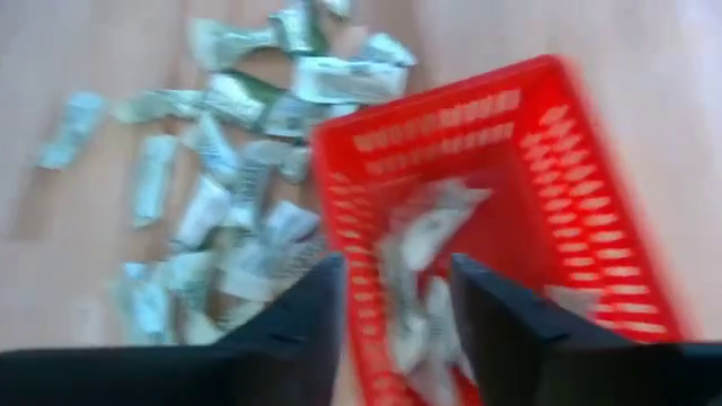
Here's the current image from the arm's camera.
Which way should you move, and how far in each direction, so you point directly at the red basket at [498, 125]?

Shift it 5 cm to the right and 3 cm up.

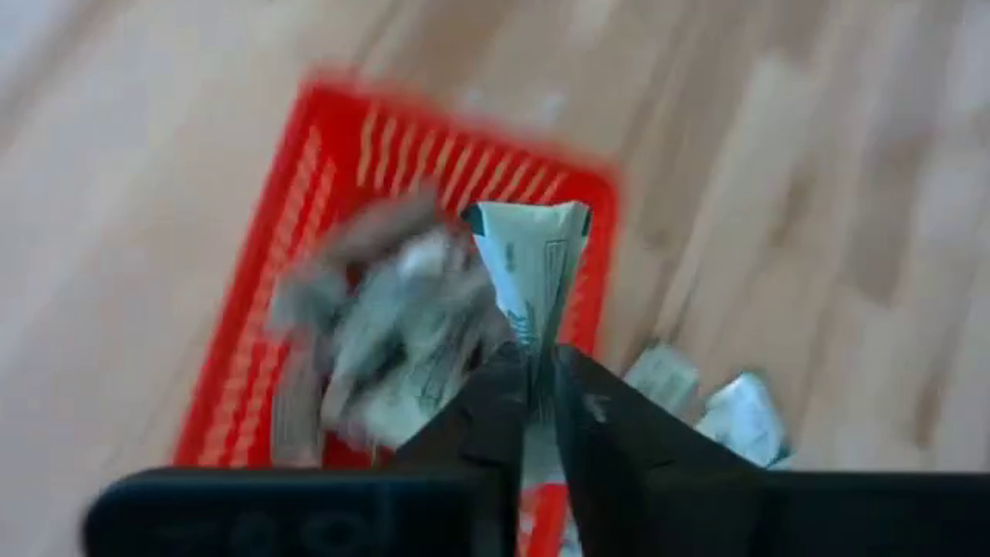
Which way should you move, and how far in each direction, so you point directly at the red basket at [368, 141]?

Shift it 6 cm to the left and 4 cm up.

